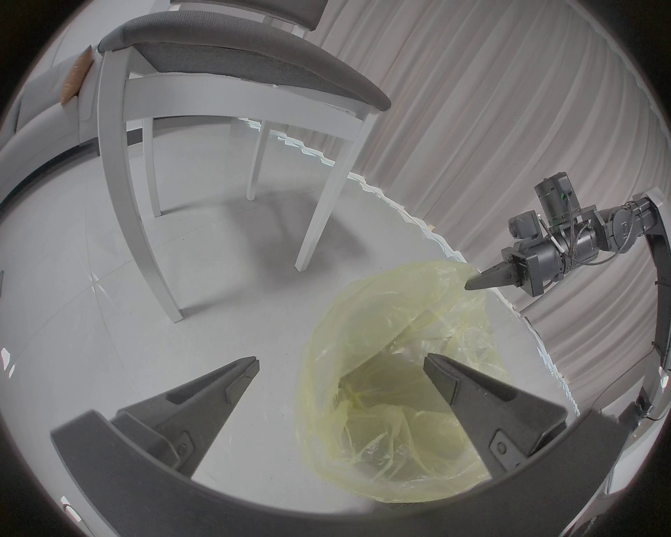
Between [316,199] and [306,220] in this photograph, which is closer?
[306,220]

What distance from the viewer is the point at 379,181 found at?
1.244 metres

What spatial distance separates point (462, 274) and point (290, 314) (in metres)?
0.359

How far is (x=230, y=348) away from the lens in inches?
12.25

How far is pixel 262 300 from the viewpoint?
1.339ft

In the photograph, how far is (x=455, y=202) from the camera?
1.016m

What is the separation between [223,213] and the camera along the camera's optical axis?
0.530 m

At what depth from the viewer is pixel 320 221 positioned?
1.286 ft

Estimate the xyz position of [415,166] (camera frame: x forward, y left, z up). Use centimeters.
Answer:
(104.5, -52.8, 68.6)

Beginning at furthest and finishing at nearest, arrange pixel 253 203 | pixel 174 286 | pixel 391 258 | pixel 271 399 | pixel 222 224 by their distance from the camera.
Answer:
pixel 391 258, pixel 253 203, pixel 222 224, pixel 174 286, pixel 271 399

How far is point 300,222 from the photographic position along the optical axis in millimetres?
663

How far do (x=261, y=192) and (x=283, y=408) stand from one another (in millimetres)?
746

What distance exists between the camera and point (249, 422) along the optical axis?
9.42 inches

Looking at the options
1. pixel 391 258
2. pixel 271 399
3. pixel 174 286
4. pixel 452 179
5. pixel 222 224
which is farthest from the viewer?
pixel 452 179

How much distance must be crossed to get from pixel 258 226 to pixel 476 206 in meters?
1.272

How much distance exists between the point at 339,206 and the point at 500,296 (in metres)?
1.393

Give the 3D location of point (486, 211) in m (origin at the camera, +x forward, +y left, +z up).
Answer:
(0.920, -0.960, 0.376)

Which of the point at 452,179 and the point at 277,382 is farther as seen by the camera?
the point at 452,179

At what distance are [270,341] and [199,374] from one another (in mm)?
156

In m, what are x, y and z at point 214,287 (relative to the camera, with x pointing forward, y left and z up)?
(0.373, 0.286, -0.040)

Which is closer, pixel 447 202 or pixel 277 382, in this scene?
pixel 277 382

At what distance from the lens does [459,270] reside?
0.674 ft

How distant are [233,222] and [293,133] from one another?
4.404 feet
